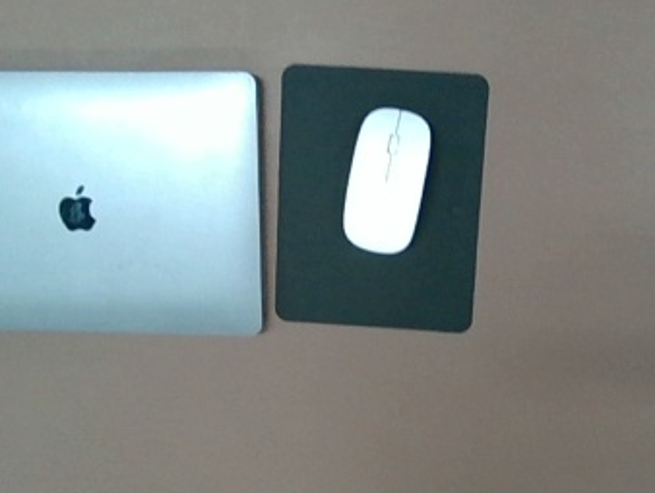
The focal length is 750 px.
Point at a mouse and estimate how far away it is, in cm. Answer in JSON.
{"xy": [396, 136], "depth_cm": 58.1}
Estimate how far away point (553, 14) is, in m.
0.579
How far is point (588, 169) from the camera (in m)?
0.599
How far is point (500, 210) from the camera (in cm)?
60.7
